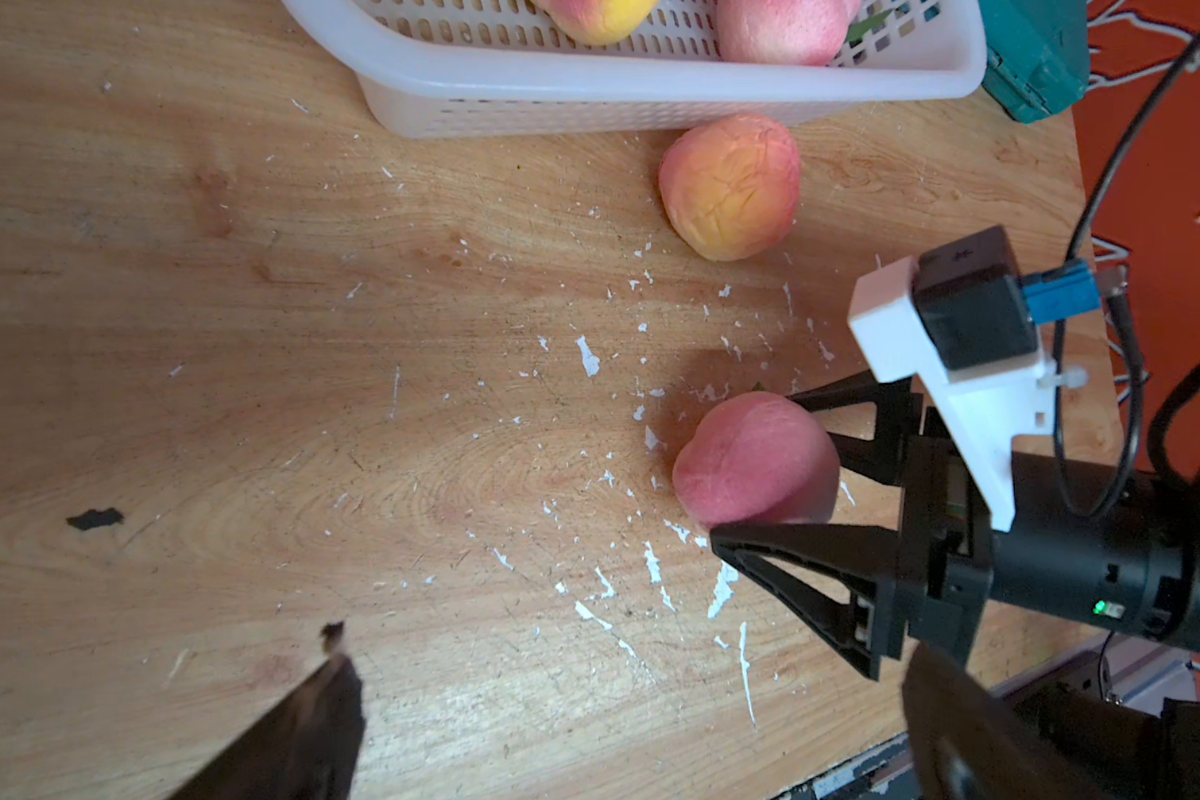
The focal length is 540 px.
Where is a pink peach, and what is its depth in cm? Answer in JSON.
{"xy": [756, 462], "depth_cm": 23.3}
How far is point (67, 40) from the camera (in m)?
0.188
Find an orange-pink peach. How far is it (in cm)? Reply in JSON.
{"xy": [729, 187], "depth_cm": 25.7}
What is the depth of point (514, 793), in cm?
23.1
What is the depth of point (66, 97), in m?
0.186
